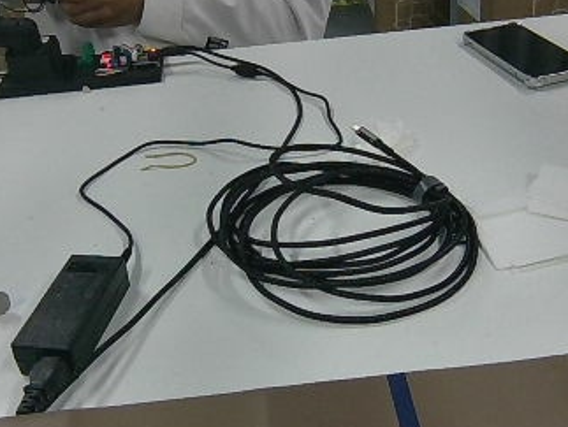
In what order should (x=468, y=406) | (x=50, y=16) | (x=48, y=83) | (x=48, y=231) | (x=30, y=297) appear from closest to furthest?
(x=468, y=406), (x=30, y=297), (x=48, y=231), (x=48, y=83), (x=50, y=16)

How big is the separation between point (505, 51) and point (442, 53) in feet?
0.251

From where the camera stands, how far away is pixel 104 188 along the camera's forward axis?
785 mm

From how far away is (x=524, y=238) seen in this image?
658 mm

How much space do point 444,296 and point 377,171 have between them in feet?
0.552

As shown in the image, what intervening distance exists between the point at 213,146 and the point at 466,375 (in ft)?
1.519

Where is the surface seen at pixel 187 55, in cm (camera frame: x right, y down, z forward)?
(-12.3, -20.1, 104.2)

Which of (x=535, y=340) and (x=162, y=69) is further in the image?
(x=162, y=69)

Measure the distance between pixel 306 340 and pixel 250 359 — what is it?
0.142 ft

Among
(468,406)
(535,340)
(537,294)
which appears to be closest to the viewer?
(468,406)

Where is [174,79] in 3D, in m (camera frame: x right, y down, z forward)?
(-0.131, -0.160, 0.985)

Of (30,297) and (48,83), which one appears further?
(48,83)

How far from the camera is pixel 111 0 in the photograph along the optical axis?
1.156m

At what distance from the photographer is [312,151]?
2.647ft

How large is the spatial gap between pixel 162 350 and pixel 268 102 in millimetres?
399

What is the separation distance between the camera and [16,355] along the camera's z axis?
56.6 centimetres

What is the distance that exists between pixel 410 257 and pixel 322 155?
0.193 m

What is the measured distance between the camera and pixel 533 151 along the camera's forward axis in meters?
0.768

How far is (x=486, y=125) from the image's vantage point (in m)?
0.819

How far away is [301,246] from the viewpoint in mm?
651

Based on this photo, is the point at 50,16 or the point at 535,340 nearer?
the point at 535,340

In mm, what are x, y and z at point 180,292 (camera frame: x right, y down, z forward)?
(-81, 62, 642)

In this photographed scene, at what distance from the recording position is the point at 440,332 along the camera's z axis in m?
0.579
